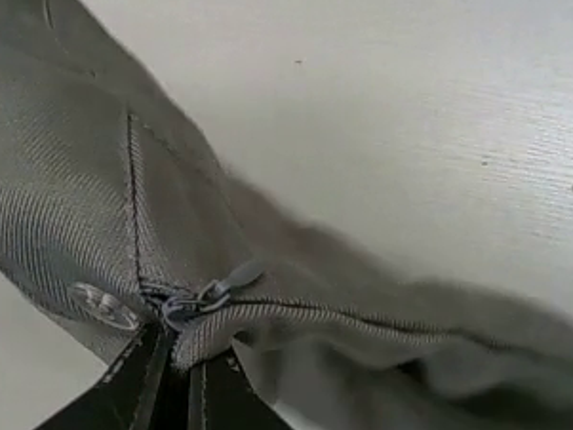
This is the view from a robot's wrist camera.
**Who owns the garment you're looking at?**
I can't tell from the photo who owns it.

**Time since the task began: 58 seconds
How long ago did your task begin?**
58 seconds ago.

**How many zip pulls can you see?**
One.

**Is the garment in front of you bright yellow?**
No, it's greyish.

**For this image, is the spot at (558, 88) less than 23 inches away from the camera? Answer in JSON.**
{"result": true}

